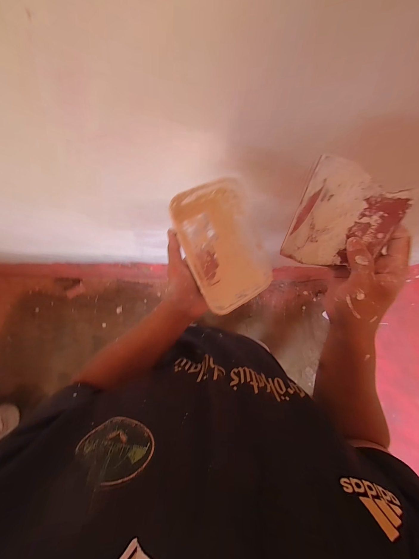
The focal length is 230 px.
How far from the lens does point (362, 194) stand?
255 mm

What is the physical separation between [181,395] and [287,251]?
0.320 meters

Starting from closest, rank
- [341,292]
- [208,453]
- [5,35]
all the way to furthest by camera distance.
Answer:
1. [341,292]
2. [208,453]
3. [5,35]

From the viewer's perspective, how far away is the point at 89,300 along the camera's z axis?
145.2 centimetres

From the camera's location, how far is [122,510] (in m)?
0.349

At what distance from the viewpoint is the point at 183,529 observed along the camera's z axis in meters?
0.349

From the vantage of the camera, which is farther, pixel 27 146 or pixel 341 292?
pixel 27 146

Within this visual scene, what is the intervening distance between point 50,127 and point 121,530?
1.682 m

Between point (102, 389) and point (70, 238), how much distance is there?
1581 millimetres

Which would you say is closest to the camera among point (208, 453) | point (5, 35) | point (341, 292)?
point (341, 292)

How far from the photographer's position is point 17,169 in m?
1.277

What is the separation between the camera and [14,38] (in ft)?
3.203

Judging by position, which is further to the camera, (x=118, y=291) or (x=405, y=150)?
(x=118, y=291)

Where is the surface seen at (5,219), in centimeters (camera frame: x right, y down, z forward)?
(-119.8, -35.3, 137.0)

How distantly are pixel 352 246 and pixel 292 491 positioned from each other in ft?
1.200

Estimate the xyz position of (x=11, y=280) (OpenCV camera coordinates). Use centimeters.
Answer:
(-118.8, 0.6, 140.2)

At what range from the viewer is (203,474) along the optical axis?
0.389 meters

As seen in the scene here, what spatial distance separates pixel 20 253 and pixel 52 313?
458mm

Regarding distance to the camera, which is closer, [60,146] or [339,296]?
[339,296]

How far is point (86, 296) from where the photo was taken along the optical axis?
1451mm

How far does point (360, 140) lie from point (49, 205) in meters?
1.850

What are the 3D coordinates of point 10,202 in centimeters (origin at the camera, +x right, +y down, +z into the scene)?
(-115.0, -44.6, 135.2)

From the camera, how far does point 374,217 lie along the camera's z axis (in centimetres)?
25.9
